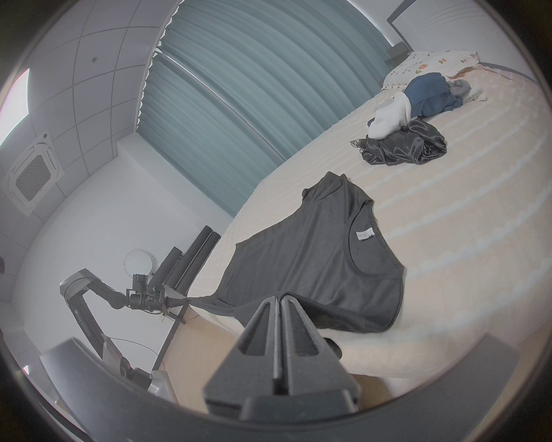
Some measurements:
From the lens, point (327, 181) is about 47.3 centimeters away.
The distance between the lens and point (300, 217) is 46.9 centimeters.
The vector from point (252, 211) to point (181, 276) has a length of 181.2 centimeters.
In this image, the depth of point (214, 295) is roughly 54.6 centimeters.
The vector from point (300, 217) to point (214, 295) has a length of 46.0 centimeters.
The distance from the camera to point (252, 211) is 103.8 centimeters.
